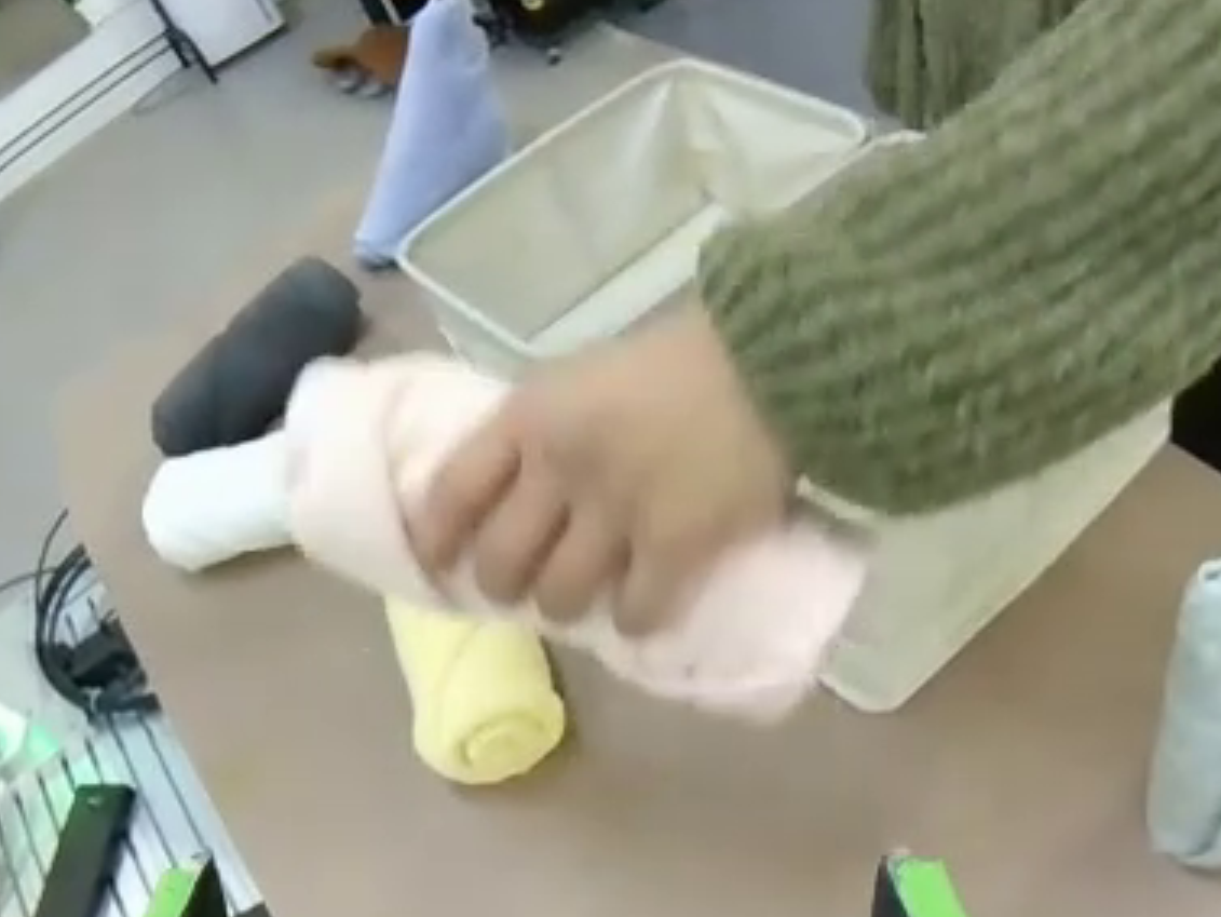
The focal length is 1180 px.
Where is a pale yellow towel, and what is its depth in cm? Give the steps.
Location: (493, 720)
Endpoints: (414, 697), (550, 669)
Span in the image = sqrt((550 - 414)^2 + (697 - 669)^2) = 139 px
Real span: about 7.8 cm
Depth = focal length * real span / span in the image = 1180 * 7.8 / 139 = 66.2 cm
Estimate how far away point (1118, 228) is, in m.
0.309
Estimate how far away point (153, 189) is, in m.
3.417
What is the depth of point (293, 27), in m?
3.877
